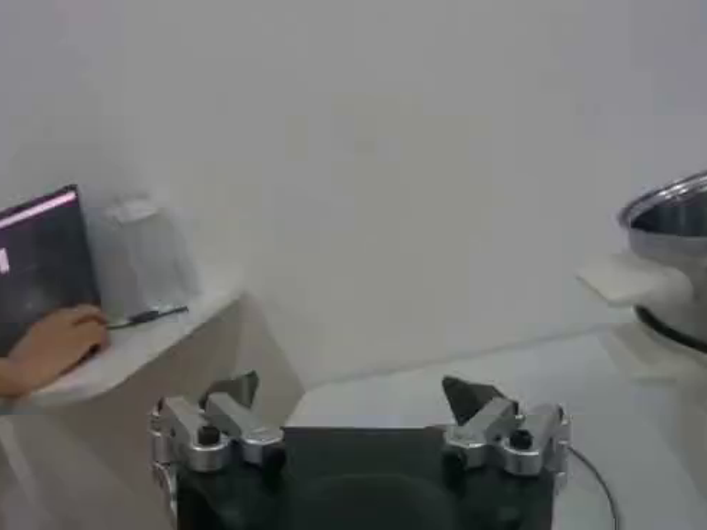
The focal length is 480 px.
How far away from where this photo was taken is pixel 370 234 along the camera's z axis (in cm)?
75.5

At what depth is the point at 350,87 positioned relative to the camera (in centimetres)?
70.8

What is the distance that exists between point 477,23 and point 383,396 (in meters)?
0.544

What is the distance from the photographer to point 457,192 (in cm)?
70.8

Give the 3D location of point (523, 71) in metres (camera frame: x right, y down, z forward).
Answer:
(0.227, -0.260, 0.647)

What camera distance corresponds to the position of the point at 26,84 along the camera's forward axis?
843 mm

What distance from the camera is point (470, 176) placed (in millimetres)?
699

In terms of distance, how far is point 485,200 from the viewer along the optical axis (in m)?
0.701

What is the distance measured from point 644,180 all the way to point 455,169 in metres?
0.244

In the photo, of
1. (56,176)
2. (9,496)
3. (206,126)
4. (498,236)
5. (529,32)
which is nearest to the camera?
(529,32)

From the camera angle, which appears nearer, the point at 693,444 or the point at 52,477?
the point at 693,444

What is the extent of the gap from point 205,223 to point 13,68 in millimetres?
472

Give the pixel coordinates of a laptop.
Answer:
(15, 267)

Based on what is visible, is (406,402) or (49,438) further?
(49,438)

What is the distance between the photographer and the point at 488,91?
664 millimetres

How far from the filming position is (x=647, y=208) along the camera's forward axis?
1.395ft

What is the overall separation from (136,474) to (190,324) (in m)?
0.541

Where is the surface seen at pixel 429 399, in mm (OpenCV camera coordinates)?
(106, 188, 669)
